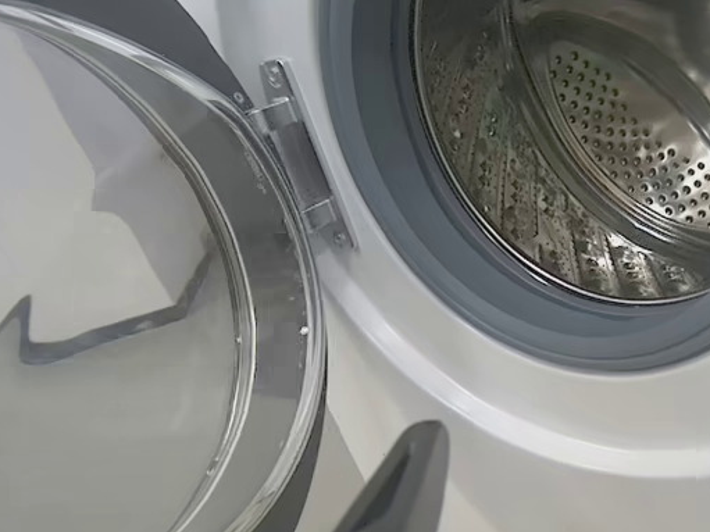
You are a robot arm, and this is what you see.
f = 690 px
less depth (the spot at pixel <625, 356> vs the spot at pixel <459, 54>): spot at pixel <625, 356>
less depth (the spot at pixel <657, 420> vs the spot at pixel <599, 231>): spot at pixel <657, 420>
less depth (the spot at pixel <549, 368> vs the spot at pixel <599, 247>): spot at pixel <549, 368>
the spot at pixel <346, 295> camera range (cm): 56
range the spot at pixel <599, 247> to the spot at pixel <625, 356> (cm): 27
